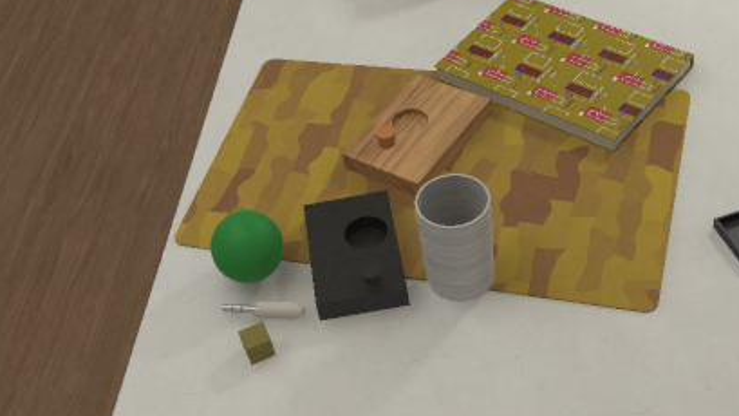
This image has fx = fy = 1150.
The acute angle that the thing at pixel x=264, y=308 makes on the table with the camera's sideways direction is 8 degrees.
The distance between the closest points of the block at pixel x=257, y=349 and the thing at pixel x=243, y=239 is 4.1 centimeters.
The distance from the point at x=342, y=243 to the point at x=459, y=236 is 12.3 centimeters.
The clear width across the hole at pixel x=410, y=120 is 3.2 centimeters.
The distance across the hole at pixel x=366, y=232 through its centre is 3.6 centimeters.
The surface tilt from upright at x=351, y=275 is 90 degrees.
